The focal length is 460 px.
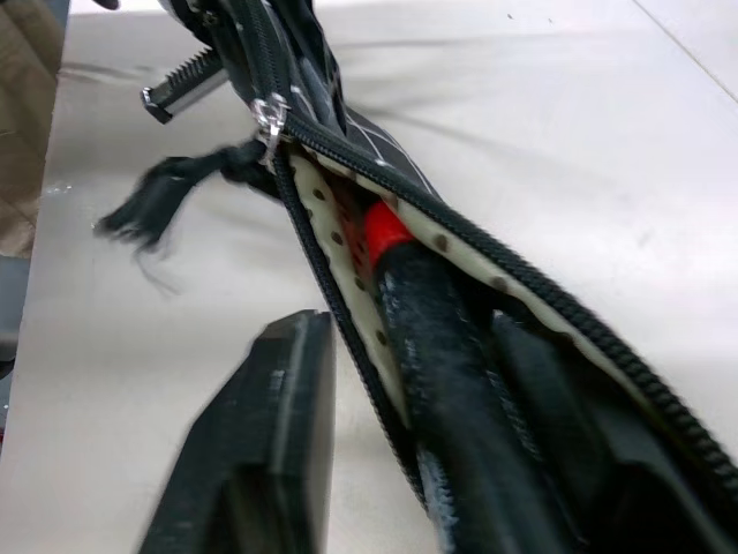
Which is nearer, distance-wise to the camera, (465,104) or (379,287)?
(379,287)

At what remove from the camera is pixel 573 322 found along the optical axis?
0.063 m

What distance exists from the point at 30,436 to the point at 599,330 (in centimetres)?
21.3

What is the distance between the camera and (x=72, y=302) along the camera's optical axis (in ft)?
0.701

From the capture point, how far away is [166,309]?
20.9 cm

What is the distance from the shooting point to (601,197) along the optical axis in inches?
9.30

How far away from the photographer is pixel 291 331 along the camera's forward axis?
0.079 m

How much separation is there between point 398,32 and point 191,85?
176mm

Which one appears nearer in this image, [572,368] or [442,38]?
[572,368]

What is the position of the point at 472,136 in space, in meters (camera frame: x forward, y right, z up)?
(0.261, 0.064, 0.080)

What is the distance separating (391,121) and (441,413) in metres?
0.234

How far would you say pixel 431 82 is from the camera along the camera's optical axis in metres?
0.285

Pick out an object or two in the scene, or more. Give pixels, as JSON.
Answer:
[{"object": "red marker", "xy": [386, 230]}]

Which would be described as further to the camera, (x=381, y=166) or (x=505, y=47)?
(x=505, y=47)

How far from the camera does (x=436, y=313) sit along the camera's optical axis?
0.242 ft

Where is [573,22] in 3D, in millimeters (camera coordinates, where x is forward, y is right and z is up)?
(317, 149, 178)

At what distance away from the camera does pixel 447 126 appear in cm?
26.6
